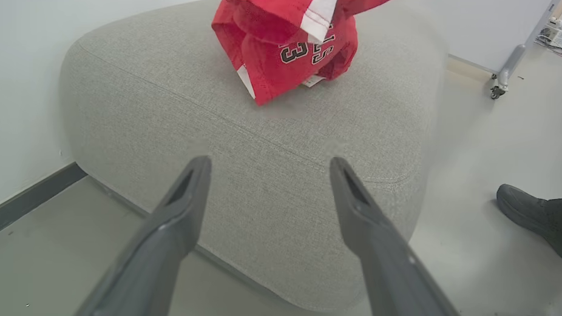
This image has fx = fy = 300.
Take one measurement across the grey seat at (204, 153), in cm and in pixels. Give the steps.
Real span ≈ 54.0 cm
Edges: (73, 151), (429, 157)
Span in the image = √((429 − 73)² + (157 − 151)²) = 356 px
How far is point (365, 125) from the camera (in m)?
0.355
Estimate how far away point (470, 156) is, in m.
0.941
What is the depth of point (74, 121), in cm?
44.6
